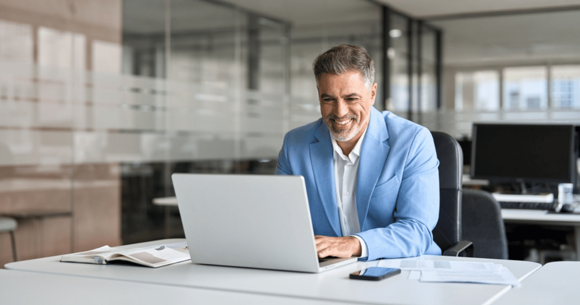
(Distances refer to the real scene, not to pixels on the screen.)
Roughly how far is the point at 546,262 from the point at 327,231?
2.31m

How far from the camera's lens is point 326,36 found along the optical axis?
22.5ft

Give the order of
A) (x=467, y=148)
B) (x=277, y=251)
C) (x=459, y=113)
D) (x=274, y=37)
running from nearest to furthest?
1. (x=277, y=251)
2. (x=467, y=148)
3. (x=274, y=37)
4. (x=459, y=113)

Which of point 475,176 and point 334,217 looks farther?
point 475,176

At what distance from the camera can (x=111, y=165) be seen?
4.23 meters

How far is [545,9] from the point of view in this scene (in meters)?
8.06

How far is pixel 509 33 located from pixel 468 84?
0.87 metres

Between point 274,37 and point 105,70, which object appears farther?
point 274,37

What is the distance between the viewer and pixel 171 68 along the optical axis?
4738 mm

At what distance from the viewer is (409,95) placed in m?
8.68

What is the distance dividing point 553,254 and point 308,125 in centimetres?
221

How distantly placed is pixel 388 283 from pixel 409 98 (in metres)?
7.60

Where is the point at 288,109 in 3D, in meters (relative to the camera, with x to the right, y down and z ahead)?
(-0.02, -0.44, 6.19)

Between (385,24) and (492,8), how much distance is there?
4.77 feet

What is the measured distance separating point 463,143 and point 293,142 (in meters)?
3.19

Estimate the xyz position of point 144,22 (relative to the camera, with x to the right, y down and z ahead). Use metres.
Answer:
(-1.09, -0.97, 4.50)

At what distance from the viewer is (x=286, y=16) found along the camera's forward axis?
6145 mm

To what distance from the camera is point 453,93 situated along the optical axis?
844 cm

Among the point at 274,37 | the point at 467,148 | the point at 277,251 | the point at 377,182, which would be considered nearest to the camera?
the point at 277,251

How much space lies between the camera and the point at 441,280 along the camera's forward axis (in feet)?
4.37

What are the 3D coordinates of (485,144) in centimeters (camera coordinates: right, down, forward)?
(126, -5, 386)

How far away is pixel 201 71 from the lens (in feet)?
16.5

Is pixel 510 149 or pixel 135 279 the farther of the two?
pixel 510 149
